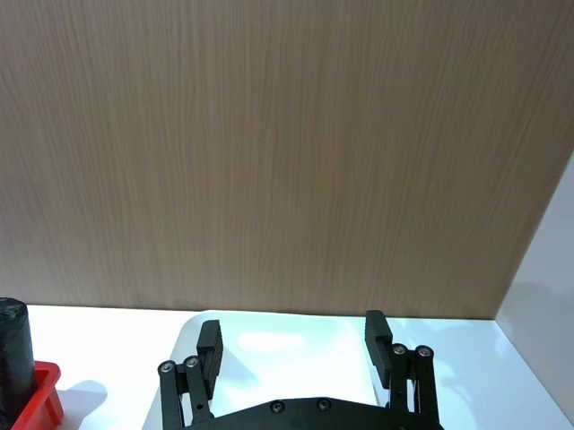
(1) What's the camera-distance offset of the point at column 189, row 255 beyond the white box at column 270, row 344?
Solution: It's 94 mm deeper.
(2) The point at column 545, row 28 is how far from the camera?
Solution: I'd say 369 mm.
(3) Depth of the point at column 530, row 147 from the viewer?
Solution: Maybe 432 mm.
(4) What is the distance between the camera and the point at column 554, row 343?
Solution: 454 mm.
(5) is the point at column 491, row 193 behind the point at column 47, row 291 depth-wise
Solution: no
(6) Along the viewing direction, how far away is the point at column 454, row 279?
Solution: 533 mm or so.
